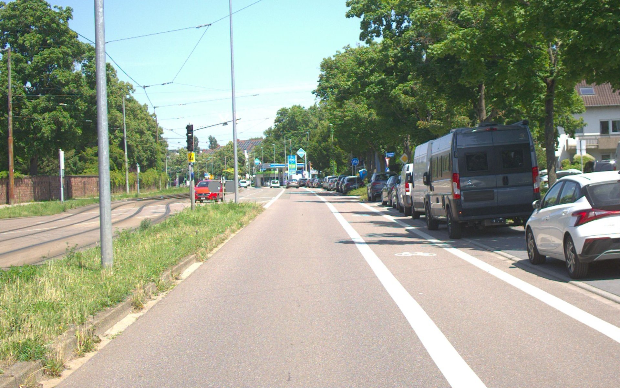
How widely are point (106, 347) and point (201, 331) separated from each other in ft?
4.17

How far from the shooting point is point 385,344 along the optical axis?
10.1 meters

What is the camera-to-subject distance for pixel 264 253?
21761 millimetres

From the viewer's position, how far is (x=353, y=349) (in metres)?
9.93

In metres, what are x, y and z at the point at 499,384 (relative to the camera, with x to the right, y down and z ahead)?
(1.44, 1.45, 8.30)

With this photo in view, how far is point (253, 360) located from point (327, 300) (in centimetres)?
441

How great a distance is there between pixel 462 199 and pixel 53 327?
1696 cm

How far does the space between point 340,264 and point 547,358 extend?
32.9ft

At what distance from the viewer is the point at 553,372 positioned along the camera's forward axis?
28.8ft

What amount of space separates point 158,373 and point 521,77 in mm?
24825

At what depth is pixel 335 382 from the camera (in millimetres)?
8271

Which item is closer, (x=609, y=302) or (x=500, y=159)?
(x=609, y=302)

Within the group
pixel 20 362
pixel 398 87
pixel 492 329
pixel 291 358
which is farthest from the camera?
pixel 398 87

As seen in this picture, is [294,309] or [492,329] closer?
[492,329]

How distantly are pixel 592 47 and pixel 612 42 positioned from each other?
40cm

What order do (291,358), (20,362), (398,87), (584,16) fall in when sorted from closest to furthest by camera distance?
(20,362) → (291,358) → (584,16) → (398,87)

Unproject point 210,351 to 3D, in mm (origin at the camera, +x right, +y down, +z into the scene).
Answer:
(-875, 1428, 9889)

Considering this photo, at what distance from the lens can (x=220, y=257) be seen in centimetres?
2079

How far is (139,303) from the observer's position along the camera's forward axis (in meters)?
12.6

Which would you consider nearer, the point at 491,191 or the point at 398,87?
the point at 491,191

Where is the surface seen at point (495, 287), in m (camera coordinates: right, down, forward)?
(2.59, 1.33, 15.30)

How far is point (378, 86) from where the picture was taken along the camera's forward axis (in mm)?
61260

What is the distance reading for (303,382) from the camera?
8.38 m
